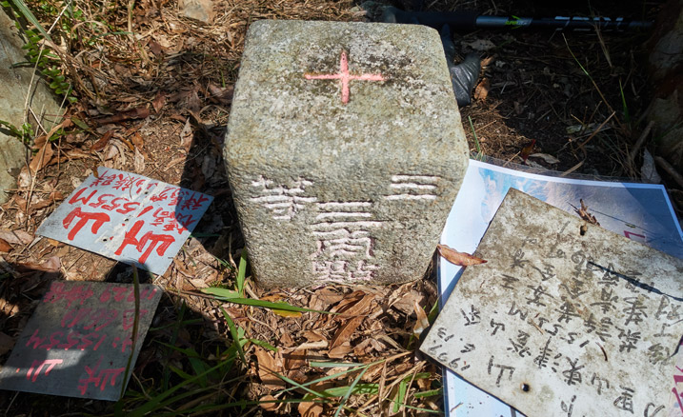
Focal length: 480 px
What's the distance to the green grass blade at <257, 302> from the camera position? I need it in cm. 38.4 cm.
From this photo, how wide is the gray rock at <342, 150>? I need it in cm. 16.3 cm.
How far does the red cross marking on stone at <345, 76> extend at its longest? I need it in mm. 56 mm.
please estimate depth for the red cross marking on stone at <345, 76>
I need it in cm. 33.1 cm.
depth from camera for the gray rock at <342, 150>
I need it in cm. 29.8 cm.
